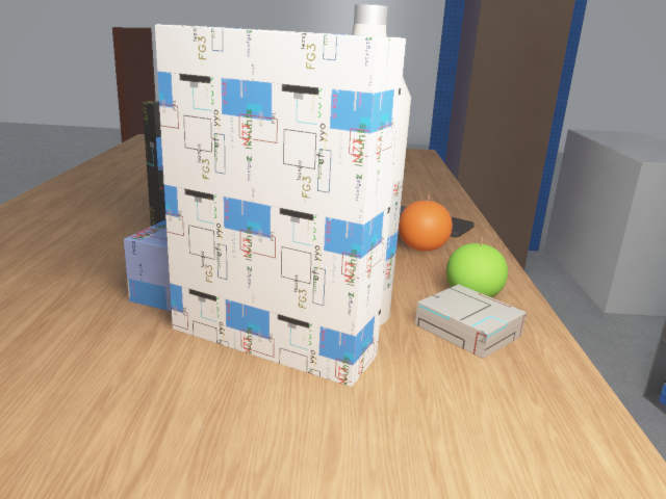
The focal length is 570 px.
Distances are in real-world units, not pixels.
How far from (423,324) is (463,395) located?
11.6 centimetres

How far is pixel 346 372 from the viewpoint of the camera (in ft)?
1.61

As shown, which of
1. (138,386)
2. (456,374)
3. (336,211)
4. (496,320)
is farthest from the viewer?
(496,320)

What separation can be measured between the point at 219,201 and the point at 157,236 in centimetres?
14.4

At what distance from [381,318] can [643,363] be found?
158.0cm

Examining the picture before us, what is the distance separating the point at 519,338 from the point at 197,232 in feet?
1.13

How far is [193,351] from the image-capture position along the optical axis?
0.54 meters

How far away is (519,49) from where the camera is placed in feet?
6.97

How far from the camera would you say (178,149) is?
0.50m

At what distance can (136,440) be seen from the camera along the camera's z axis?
16.52 inches

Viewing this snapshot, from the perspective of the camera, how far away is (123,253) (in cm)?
75.0

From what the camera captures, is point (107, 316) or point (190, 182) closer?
point (190, 182)

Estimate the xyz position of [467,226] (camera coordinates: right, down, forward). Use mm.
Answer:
(214, -37, 904)

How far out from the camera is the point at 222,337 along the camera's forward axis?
1.788 ft

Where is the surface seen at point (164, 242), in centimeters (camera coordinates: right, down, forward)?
(-17.5, -0.7, 59.1)

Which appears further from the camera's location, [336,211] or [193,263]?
[193,263]

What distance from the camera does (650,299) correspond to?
83.62 inches

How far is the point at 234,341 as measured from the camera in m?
0.54

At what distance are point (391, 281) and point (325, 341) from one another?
0.444ft

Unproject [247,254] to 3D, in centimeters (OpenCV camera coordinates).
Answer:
(-7.5, 0.4, 50.0)

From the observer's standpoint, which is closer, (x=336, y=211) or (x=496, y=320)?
(x=336, y=211)

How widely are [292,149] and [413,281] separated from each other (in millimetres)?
320

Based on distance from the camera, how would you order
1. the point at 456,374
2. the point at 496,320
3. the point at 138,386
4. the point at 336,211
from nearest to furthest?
the point at 336,211, the point at 138,386, the point at 456,374, the point at 496,320
